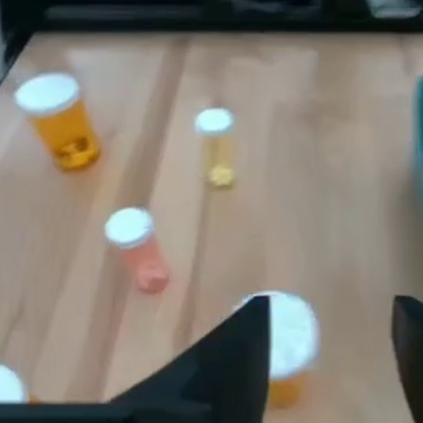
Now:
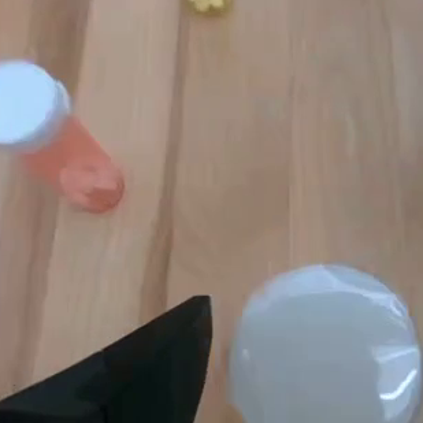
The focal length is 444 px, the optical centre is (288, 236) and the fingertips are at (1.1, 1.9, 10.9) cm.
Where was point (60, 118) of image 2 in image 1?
[150, 233]
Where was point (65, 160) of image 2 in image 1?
[142, 260]
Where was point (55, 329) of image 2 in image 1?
[121, 361]
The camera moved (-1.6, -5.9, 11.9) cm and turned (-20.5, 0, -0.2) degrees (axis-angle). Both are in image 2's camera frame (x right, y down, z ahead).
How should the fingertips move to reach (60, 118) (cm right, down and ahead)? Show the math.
Match in image 1: (150, 233)
Lens distortion: small
Corrected for the turn = (150, 233) rotated by (20.5, 0, 0.2) degrees = (141, 66)
Shift in x = 141 - 60 = 81 px
Pixels from centre = 141 - 288 = -147 px
Depth = (focal length · move right - pixels from centre · move ahead) / shift = (444 · (-1.6) - (-147) · 11.9) / 81 = (-710.4 - (-1749.3)) / 81 = 1038.9 / 81 = 12.8 cm
Right of the camera = (x - centre x) · depth / focal length = (60 - 288) · 12.8 / 444 = -6.6 cm
Down from the camera = (y - centre y) · depth / focal length = (118 - 236) · 12.8 / 444 = -3.4 cm
Offset = (right, down, depth) - fingertips = (-6.6, -3.4, 12.8) - (1.1, 1.9, 10.9) = (-7.7, -5.3, 1.9) cm
If I closed now, would that point be between the fingertips? no
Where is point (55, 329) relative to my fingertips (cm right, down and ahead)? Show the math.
Match in image 1: (121, 361)
Lens distortion: small
Corrected for the turn = (121, 361) rotated by (20.5, 0, 0.2) degrees = (127, 198)
Shift in y = 198 - 329 = -131 px
Pixels from centre = 198 - 236 = -38 px
Depth = (focal length · move down - pixels from centre · move ahead) / shift = (444 · (-5.9) - (-38) · 11.9) / (-131) = (-2619.6 - (-452.2)) / (-131) = -2167.4 / (-131) = 16.5 cm
Right of the camera = (x - centre x) · depth / focal length = (55 - 288) · 16.5 / 444 = -8.7 cm
Down from the camera = (y - centre y) · depth / focal length = (329 - 236) · 16.5 / 444 = 3.5 cm
Offset = (right, down, depth) - fingertips = (-8.7, 3.5, 16.5) - (1.1, 1.9, 10.9) = (-9.8, 1.6, 5.6) cm
If I closed now, would that point be between the fingertips? no
